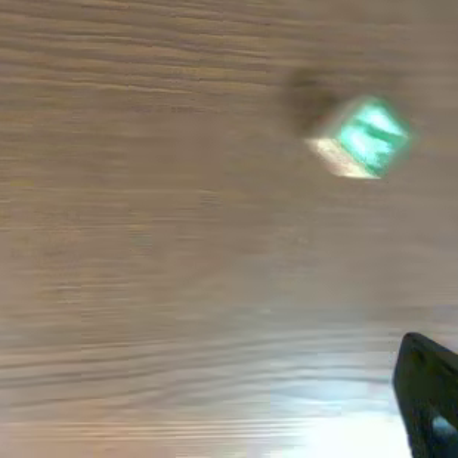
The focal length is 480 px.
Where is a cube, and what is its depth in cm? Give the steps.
Position in the image: (361, 138)
Edge pixels: (331, 170), (392, 108)
Size in the image = √((392 - 331)² + (170 - 108)²) = 87 px
Physical size ≈ 4.5 cm
Distance = focal length · physical size / size in the image = 480 · 4.5 / 87 = 24.8 cm
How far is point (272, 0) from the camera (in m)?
0.26
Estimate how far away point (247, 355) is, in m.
0.26
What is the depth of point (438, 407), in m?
0.08
